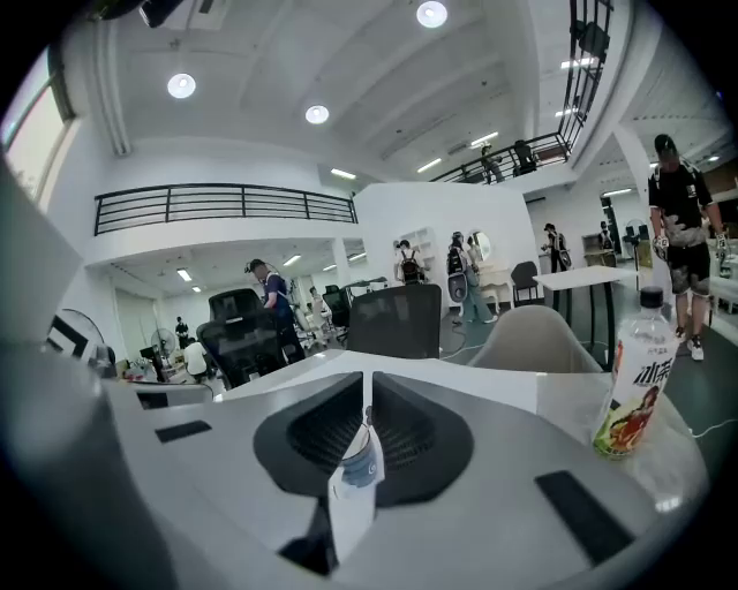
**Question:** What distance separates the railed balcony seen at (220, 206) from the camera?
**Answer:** 253.0 centimeters.

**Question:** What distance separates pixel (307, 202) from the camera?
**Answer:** 387.0 centimeters.

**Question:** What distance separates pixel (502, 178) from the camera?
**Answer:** 320.0 centimeters.

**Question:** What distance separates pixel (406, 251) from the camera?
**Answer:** 302.8 centimeters.

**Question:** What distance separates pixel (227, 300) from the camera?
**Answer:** 74.4 centimeters.

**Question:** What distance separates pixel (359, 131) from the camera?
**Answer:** 448.1 centimeters.

